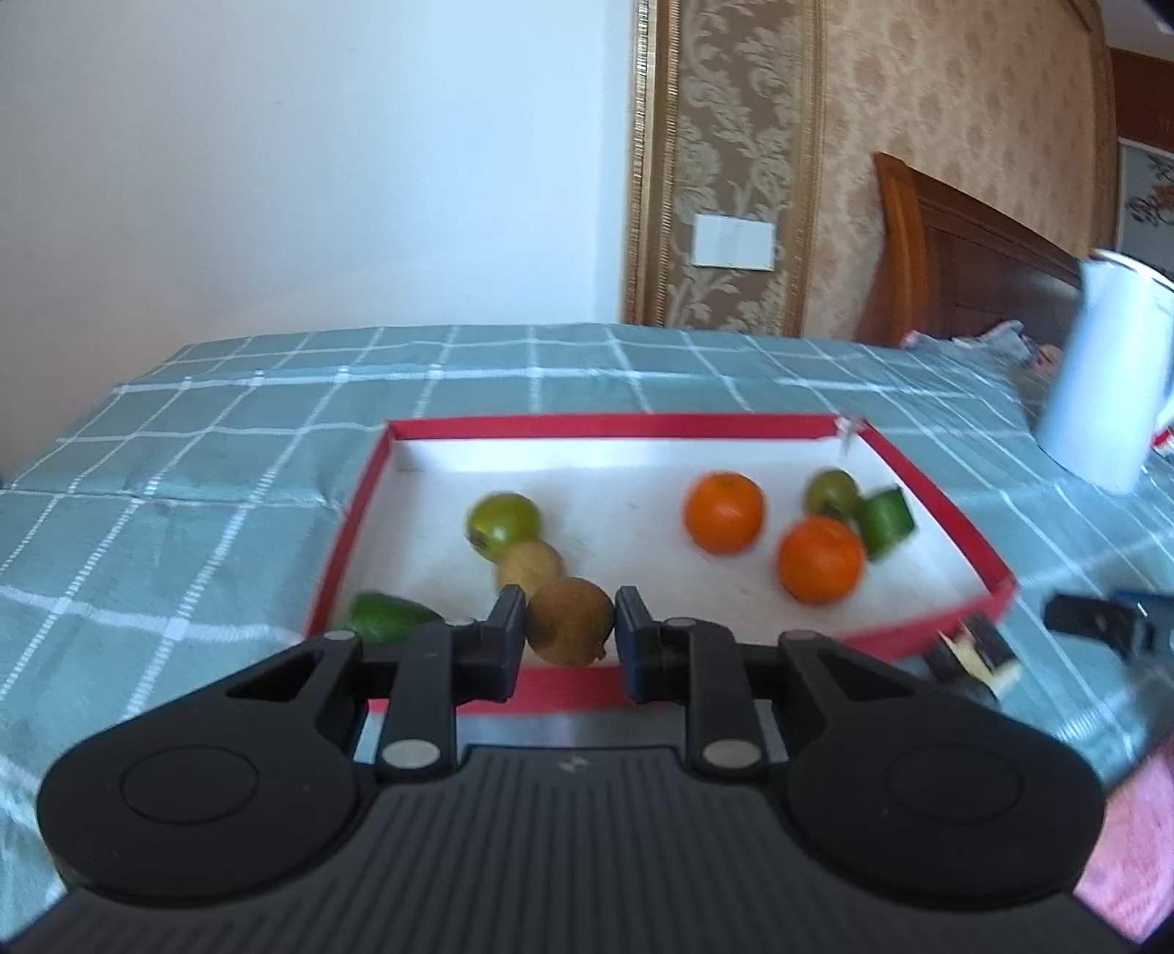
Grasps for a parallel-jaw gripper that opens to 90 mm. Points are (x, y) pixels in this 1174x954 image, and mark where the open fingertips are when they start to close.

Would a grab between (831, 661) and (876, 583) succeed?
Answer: No

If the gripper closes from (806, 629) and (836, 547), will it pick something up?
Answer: Yes

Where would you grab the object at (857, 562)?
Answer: [[757, 561], [868, 596]]

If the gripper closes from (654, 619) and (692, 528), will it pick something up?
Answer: No

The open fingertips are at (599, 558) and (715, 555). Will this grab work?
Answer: No

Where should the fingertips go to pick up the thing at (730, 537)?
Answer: [[668, 535], [770, 532]]

